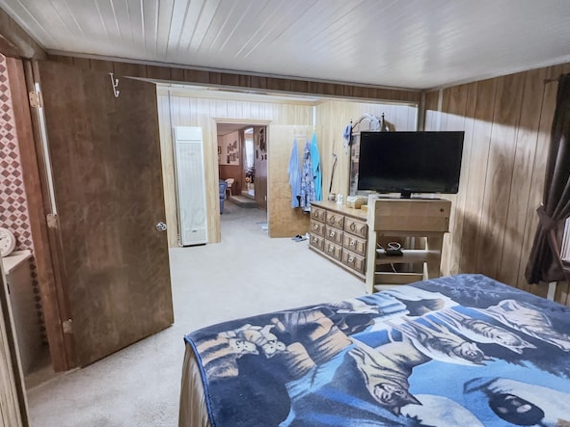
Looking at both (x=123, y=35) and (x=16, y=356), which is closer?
(x=16, y=356)

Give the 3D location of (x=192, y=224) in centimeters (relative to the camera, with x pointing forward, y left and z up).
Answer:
(508, 154, -18)

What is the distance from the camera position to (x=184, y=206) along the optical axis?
16.4 ft

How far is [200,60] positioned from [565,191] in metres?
3.05

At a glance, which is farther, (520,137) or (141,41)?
(520,137)

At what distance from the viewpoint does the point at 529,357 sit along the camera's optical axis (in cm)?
120

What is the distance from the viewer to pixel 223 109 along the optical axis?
5166mm

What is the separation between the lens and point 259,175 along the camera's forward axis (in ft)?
27.9

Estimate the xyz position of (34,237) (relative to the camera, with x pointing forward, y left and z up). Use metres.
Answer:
(1.97, 1.62, -0.16)

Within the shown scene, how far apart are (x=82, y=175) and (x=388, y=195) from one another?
3.20 m

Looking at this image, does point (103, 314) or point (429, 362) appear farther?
point (103, 314)

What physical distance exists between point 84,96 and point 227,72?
1278mm

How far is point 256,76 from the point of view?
2.98 metres

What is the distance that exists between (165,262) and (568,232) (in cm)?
323

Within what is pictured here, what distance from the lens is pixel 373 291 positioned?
3.26 m

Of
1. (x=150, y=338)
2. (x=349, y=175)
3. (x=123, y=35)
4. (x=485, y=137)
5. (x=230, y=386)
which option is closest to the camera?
(x=230, y=386)

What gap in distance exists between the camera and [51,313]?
207cm

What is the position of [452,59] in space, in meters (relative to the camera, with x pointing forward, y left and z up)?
(2.50, -1.36, 1.25)

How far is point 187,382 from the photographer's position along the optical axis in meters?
1.23

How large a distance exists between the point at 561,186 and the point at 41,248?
3.74m

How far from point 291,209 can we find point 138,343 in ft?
11.8

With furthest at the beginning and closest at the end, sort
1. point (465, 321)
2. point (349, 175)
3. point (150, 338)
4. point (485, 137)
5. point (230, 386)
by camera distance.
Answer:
point (349, 175) > point (485, 137) > point (150, 338) > point (465, 321) > point (230, 386)

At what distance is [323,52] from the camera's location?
237 cm
